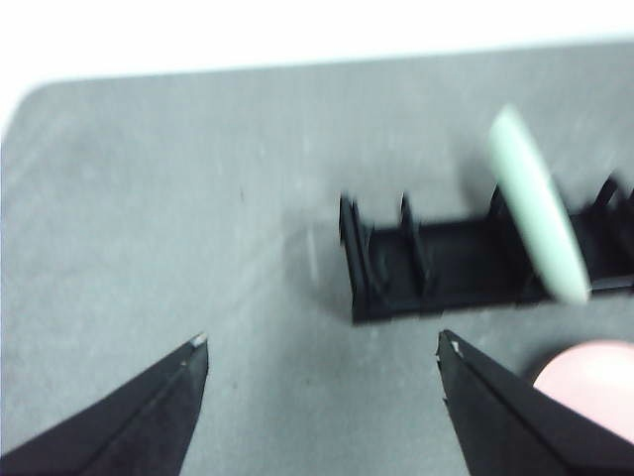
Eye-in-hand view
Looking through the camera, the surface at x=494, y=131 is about 425 mm away.
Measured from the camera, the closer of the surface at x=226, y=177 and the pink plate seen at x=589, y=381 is the pink plate seen at x=589, y=381.
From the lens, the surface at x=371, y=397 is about 440 mm away.
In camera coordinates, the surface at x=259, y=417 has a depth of 430 mm.
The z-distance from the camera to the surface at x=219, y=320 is 488 mm.
